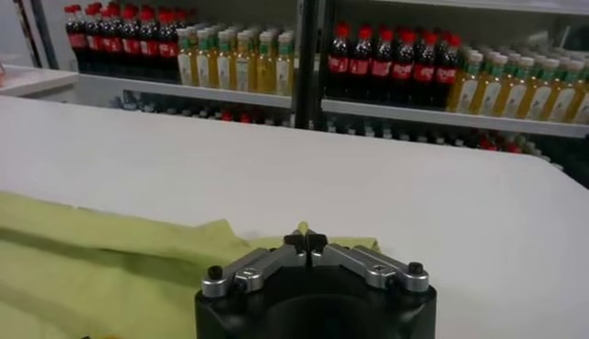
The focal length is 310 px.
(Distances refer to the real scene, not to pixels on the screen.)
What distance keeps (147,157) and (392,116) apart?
822 millimetres

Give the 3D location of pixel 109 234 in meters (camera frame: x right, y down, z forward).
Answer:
(-0.191, 0.062, 0.308)

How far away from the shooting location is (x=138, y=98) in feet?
4.505

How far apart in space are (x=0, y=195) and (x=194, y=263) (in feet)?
0.861

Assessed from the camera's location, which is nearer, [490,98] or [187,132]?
[187,132]

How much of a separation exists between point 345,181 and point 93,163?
364 millimetres

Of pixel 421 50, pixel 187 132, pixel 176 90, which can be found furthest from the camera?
pixel 176 90

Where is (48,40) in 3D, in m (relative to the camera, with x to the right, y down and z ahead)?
(-1.431, -0.756, 1.736)

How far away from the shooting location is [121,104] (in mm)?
1335

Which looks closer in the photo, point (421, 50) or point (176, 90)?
point (421, 50)

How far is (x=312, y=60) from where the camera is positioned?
932mm

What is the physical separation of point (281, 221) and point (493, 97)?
0.969m

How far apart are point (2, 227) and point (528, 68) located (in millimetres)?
1261

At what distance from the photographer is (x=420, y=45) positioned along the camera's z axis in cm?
98.1

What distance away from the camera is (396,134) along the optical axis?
121.7 cm

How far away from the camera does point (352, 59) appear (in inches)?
39.87

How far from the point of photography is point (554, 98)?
96.5 centimetres

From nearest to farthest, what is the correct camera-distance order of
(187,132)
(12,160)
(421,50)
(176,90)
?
(12,160), (187,132), (421,50), (176,90)

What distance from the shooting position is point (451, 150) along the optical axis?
1.867 ft

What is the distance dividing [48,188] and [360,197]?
39.6 cm

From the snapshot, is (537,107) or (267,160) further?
(537,107)

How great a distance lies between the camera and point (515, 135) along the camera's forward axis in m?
1.182

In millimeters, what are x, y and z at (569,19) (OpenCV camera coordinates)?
(1011, -570, 1133)
